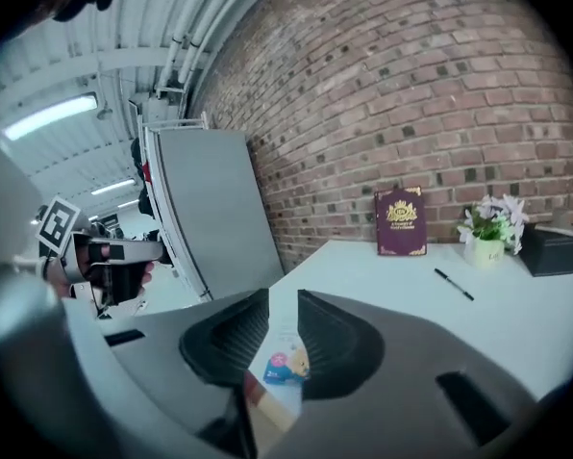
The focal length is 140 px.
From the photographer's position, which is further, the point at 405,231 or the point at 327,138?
the point at 327,138

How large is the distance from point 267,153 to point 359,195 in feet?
1.891

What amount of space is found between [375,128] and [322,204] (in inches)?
15.51

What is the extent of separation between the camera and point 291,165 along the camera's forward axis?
2.341 ft

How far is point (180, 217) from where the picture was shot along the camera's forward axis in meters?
0.563

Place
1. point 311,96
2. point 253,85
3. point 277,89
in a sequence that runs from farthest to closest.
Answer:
point 253,85 > point 277,89 > point 311,96

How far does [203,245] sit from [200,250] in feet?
0.089

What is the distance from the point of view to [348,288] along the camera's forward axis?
1.264ft

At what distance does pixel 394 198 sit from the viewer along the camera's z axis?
0.412 m

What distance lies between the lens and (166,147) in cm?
48.9

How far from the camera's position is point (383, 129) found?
0.387 metres

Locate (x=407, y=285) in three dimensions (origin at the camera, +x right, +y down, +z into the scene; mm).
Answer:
(314, 150, 308)

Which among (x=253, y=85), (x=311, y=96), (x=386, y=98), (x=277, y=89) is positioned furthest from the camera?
(x=253, y=85)

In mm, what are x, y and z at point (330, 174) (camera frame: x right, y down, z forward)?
(194, -239, 597)

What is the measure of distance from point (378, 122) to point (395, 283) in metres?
0.525

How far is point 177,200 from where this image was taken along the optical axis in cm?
55.0

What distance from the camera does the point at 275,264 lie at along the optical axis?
0.967m

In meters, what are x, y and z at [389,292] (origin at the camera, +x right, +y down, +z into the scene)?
(0.263, 0.163, 0.315)

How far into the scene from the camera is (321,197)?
0.673m

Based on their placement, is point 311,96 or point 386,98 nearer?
point 386,98

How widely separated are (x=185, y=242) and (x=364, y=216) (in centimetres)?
79.9

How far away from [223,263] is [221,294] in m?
0.174
